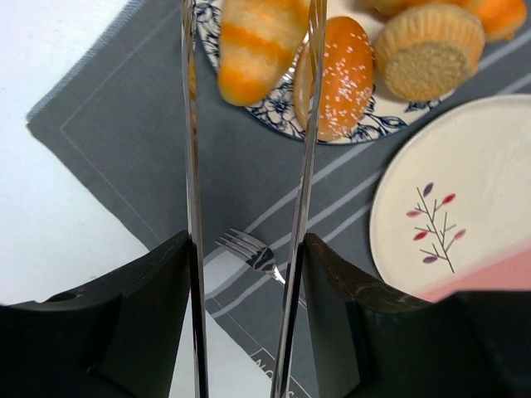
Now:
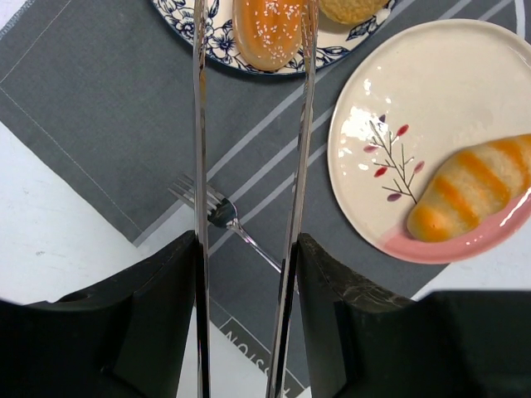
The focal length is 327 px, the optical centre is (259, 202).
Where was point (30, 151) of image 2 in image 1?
[87, 190]
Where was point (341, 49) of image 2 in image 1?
[398, 121]
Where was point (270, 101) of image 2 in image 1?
[320, 161]
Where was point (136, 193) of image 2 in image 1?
hidden
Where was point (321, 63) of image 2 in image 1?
[376, 134]
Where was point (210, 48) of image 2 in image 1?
[266, 112]
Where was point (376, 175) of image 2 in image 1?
[415, 238]
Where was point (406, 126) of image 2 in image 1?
[453, 195]
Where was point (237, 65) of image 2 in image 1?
[292, 132]
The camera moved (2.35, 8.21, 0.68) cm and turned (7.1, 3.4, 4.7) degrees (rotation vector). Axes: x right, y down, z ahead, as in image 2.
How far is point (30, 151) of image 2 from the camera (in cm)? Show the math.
Same point in image 1: (87, 190)
Lens distortion: small
With the camera's turn undone = (87, 190) rotated by (-7.1, -3.4, -4.7) degrees = (62, 246)
Disparity in y = 246 - 151 = 95 px
Pixels from centre = 246 - 202 = 44 px
Depth = (focal length * move down - pixels from centre * move ahead) / disparity = (327 * 8.21 - 44 * 0.68) / 95 = (2684.67 - 29.92) / 95 = 2654.75 / 95 = 27.9 cm
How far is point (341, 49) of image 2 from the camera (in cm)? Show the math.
Same point in image 1: (398, 121)
Lens distortion: small
With the camera's turn undone = (398, 121) rotated by (-7.1, -3.4, -4.7) degrees = (368, 154)
Disparity in y = 154 - 49 = 105 px
Pixels from centre = 154 - 202 = -48 px
Depth = (focal length * move down - pixels from centre * move ahead) / disparity = (327 * 8.21 - (-48) * 0.68) / 105 = (2684.67 - (-32.64)) / 105 = 2717.31 / 105 = 25.9 cm
